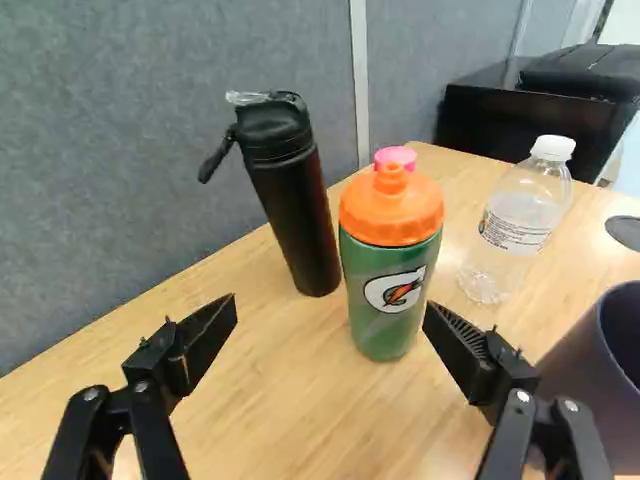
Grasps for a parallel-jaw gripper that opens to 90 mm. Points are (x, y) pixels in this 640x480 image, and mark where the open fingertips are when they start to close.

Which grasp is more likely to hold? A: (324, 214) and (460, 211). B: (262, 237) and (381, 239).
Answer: A

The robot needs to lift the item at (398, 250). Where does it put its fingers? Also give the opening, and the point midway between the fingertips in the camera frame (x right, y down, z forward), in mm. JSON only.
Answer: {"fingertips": [[324, 211], [461, 215]], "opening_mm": 90, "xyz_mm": [41, -25, 162]}

